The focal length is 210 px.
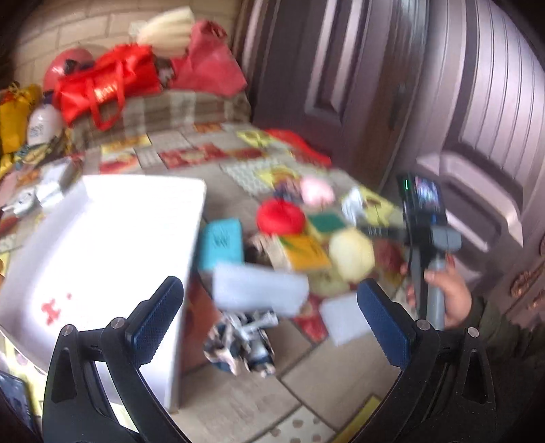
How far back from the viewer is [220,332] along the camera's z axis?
6.21 inches

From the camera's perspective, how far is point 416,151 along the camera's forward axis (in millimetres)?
546

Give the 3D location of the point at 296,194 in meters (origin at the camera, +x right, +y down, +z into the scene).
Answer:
(0.049, -0.052, 0.380)

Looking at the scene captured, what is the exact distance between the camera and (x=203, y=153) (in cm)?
49.7

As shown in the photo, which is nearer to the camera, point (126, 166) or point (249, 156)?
point (126, 166)

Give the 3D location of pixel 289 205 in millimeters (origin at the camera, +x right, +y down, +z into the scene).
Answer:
(27, -25, 294)

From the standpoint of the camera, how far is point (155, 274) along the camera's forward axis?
0.21 meters

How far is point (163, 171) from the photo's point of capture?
0.40m

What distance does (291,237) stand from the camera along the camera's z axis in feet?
0.81

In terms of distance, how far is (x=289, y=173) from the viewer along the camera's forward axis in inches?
18.81

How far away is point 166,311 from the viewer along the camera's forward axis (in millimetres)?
87

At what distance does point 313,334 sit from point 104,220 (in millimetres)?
333

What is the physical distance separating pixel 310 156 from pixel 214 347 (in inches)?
21.77

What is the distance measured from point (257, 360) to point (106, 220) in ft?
0.95

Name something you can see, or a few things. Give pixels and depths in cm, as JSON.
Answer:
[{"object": "plaid cushion", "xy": [170, 112], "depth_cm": 64.1}, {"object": "red plush", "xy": [279, 216], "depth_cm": 27.1}, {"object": "pale yellow ball", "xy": [352, 254], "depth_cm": 24.3}, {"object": "teal sponge", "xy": [221, 244], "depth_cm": 23.4}, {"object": "patterned cloth", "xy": [242, 344], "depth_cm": 15.4}, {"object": "white box", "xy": [102, 245], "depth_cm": 21.9}]

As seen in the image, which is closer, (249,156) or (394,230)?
(394,230)

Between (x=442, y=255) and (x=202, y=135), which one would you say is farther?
(x=202, y=135)

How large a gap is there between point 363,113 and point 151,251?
782 mm
